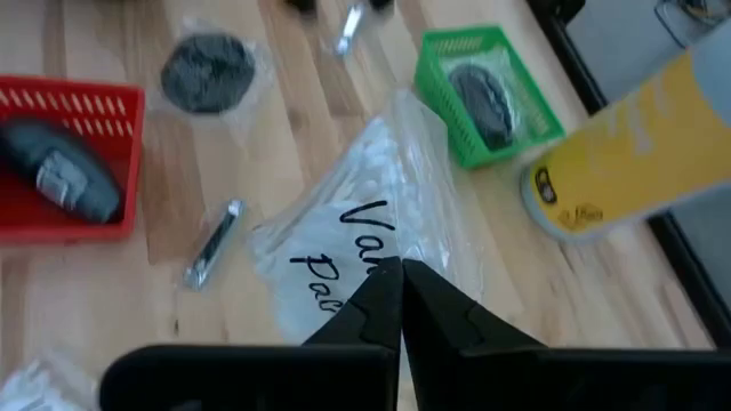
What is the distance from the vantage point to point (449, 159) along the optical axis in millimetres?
401

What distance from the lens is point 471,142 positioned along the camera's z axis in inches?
14.18

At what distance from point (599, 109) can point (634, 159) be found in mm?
239

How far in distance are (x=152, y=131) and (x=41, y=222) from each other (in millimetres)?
105

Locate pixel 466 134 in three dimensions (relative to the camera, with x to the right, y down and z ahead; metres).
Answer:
(0.099, -0.072, 0.364)

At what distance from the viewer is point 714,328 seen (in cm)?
40.9

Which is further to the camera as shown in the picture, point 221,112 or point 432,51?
point 432,51

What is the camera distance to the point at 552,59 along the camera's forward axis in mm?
519

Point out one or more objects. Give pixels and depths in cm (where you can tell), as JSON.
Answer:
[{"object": "dark puck", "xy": [480, 103], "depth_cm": 38.0}, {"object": "clear sachet", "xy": [377, 217]}]

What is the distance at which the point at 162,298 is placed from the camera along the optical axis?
0.900 feet

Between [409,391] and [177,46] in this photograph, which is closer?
[409,391]

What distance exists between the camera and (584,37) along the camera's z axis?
220.2 centimetres

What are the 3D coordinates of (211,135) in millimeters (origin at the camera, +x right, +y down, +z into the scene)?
(-139, -65, 334)

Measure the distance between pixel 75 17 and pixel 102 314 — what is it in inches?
10.82

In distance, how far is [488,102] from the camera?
0.384m

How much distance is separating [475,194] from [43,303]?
0.374 metres

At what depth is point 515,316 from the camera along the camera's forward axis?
352mm
